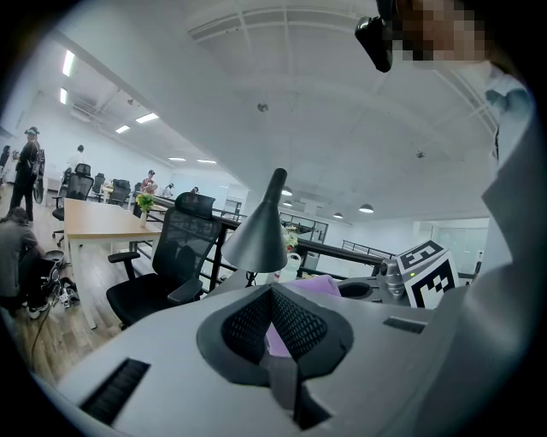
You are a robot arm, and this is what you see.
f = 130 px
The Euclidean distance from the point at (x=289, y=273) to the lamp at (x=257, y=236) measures 0.45 m.
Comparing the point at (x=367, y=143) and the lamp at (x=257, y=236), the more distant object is the point at (x=367, y=143).
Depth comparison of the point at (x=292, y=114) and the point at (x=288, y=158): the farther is the point at (x=288, y=158).
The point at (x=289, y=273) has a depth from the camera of 0.60 m.
